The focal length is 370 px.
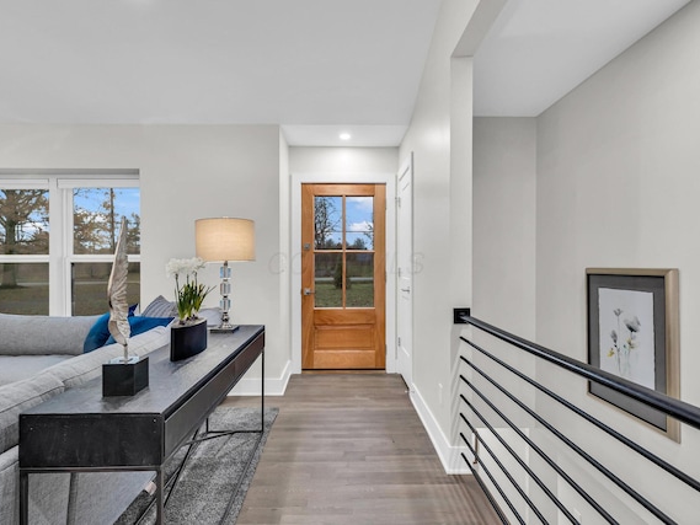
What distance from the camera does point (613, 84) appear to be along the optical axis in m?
2.16

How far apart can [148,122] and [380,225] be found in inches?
90.6

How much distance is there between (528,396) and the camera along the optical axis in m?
2.94

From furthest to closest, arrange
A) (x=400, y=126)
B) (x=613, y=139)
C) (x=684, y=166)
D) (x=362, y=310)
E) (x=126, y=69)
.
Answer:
(x=362, y=310)
(x=400, y=126)
(x=126, y=69)
(x=613, y=139)
(x=684, y=166)

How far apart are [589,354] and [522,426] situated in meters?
0.87

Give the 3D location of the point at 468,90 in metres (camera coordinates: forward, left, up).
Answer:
(2.00, -0.63, 0.92)

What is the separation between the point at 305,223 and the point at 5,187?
9.27 feet

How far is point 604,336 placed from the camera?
7.47 ft

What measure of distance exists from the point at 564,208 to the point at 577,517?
6.79ft

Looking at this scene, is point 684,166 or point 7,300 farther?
point 7,300

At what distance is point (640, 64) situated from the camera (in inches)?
77.9

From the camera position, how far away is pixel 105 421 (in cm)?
104

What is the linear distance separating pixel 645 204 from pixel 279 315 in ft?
8.55

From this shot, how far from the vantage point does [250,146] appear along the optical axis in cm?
319

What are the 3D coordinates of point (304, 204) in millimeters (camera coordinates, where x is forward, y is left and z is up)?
(3793, 467, 589)

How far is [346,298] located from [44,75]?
298 cm

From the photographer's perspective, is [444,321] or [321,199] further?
[321,199]

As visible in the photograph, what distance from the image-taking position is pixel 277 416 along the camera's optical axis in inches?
109

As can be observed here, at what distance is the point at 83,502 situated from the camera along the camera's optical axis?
1.25 m

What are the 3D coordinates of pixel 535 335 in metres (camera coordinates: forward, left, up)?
(2.93, -1.45, -0.57)

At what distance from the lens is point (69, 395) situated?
117cm

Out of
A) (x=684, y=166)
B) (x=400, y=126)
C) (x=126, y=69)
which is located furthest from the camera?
(x=400, y=126)

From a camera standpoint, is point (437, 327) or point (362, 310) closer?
point (437, 327)
